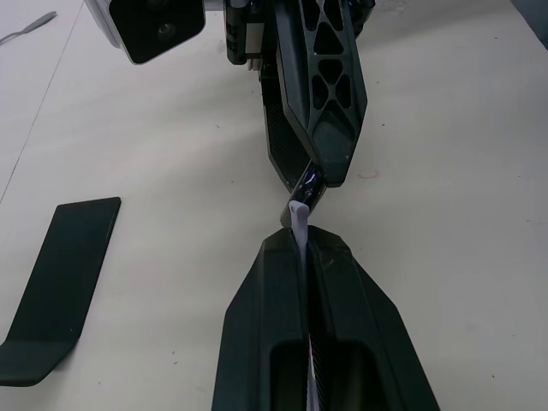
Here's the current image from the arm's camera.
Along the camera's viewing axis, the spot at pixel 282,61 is 0.107 meters out.
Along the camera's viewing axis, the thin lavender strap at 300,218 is 0.090 meters out.
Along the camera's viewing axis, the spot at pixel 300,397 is 0.060 meters out.
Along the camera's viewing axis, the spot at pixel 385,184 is 0.193 meters out.
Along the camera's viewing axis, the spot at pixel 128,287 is 0.218 meters out.
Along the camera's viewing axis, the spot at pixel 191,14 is 0.135 meters out.
